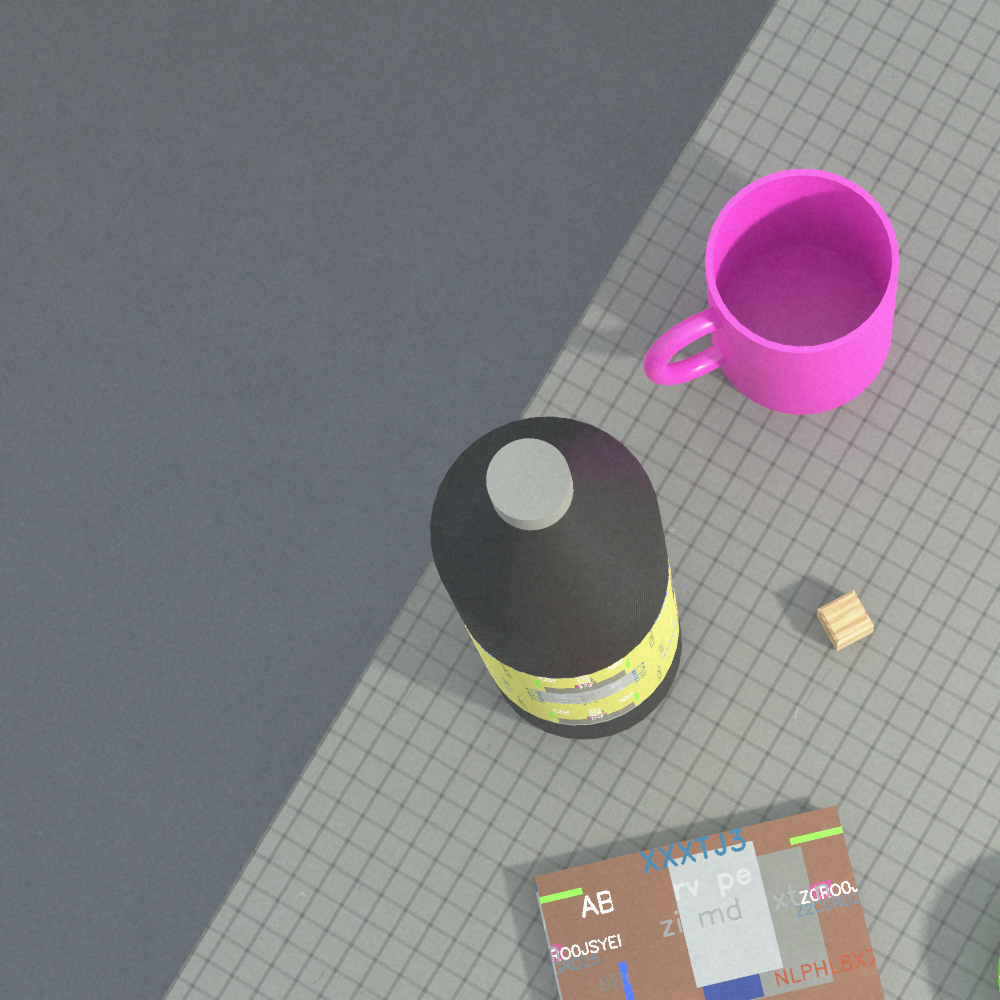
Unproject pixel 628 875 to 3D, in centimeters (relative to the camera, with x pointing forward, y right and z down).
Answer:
(137.6, 5.6, 16.5)

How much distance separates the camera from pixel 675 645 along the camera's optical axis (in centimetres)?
136.0

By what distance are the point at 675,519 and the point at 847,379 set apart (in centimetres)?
10.3

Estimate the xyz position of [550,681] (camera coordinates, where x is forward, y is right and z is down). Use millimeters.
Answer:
(1260, 20, 73)

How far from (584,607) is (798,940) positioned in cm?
26.7

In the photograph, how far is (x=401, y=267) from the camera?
2356 mm

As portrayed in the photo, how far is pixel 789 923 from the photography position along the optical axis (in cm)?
136.4

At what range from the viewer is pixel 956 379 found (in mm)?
1426

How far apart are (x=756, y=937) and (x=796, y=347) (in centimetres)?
25.8

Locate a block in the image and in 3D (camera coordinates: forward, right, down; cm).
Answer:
[845, 620], at (138.6, 15.3, 5.3)

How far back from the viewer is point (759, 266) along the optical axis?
4.733ft

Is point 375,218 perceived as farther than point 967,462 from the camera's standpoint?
Yes

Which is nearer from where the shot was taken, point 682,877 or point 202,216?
point 682,877

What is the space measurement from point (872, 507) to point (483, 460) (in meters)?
0.30

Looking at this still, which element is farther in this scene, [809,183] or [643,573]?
[809,183]

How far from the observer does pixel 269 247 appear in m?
2.37

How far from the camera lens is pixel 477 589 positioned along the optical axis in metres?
1.17

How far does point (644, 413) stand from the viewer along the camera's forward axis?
4.710ft
